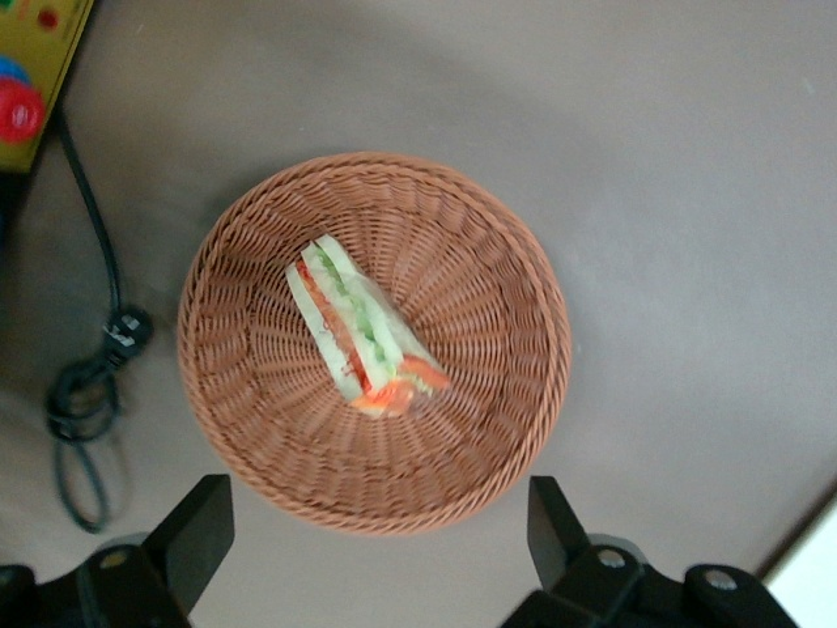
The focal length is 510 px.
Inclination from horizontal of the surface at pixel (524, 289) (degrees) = 64
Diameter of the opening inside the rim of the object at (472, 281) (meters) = 0.272
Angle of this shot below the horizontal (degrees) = 79
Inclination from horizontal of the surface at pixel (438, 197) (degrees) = 59
